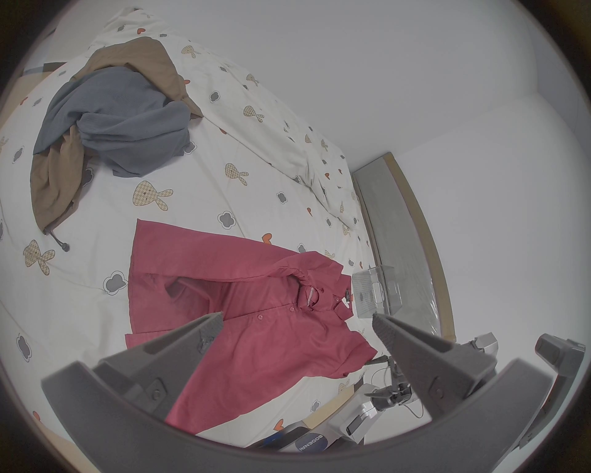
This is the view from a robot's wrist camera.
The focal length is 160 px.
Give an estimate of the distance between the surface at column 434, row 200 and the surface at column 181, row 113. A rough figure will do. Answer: Close to 59 in.
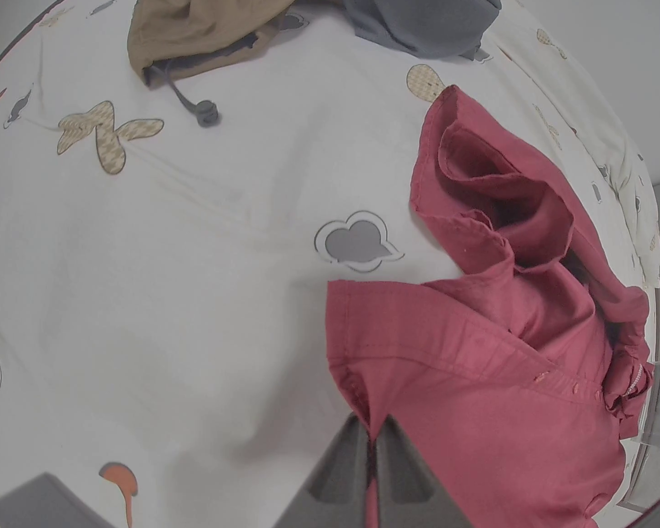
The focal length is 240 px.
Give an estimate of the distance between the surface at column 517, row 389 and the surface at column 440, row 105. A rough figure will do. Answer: Close to 9 in.
